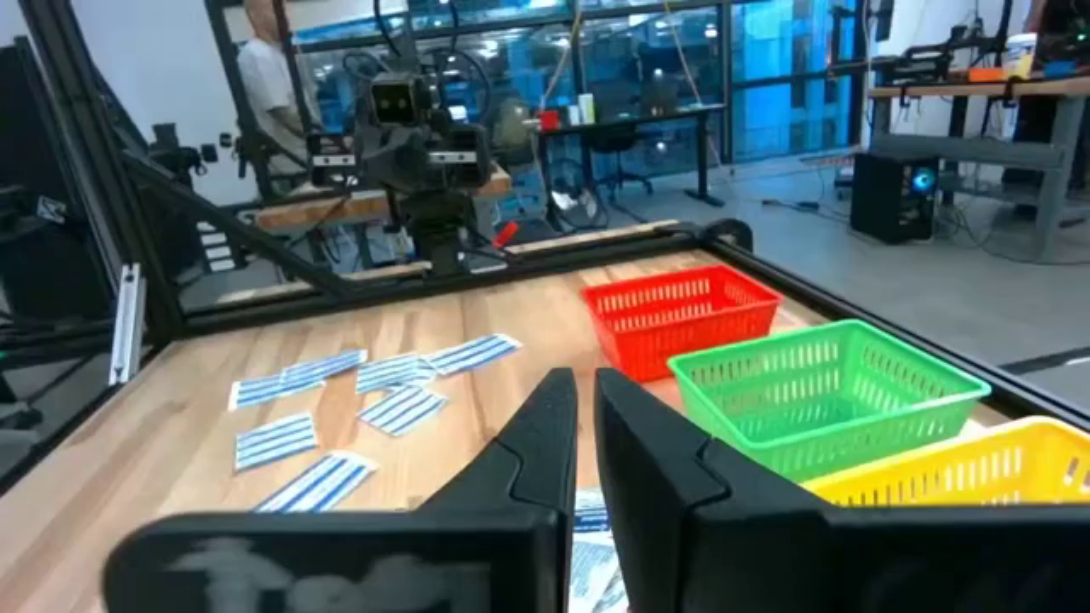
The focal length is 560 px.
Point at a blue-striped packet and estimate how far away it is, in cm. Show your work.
Location: (411, 402)
Edge pixels: (375, 427), (433, 391)
Size in pixels = sqrt((433 - 375)^2 + (427 - 391)^2) = 68 px
Physical size ≈ 6.0 cm
Distance from the camera = focal length * physical size / size in pixels = 560 * 6.0 / 68 = 49.4 cm
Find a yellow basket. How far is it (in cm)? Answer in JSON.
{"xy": [1024, 462], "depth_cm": 28.4}
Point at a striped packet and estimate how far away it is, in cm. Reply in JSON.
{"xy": [285, 436], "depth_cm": 46.3}
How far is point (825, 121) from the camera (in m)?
4.40
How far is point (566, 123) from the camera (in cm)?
389.7
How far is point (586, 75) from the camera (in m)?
3.94
